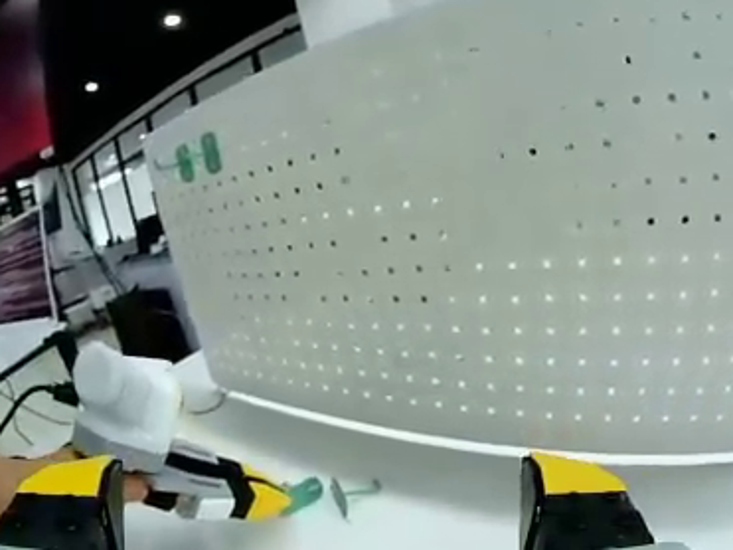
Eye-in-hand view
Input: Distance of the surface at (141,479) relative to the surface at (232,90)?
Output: about 34.7cm
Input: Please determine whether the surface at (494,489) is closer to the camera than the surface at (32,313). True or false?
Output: true
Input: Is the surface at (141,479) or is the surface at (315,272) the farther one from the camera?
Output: the surface at (315,272)
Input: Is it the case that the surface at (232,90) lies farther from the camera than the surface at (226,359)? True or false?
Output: false
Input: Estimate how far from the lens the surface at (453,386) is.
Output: about 35.1cm
